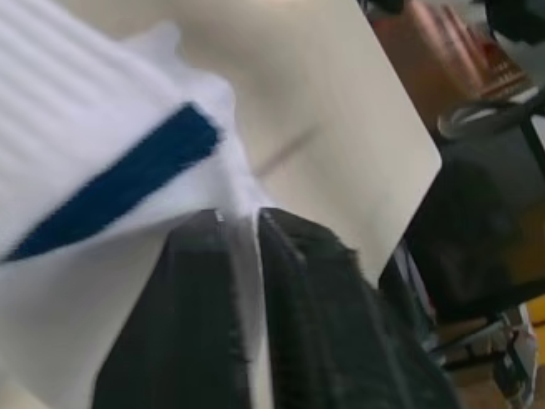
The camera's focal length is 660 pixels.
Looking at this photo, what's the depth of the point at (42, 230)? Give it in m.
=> The camera is 0.083 m from the point at (42, 230).
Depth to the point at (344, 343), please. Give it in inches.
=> Approximately 2.6 in.
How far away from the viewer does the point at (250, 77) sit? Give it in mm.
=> Estimated at 358 mm.
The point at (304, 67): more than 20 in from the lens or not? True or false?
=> False.
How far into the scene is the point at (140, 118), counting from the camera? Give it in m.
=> Close to 0.086 m.
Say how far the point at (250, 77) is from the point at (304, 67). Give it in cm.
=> Somewhere around 9.3 cm.
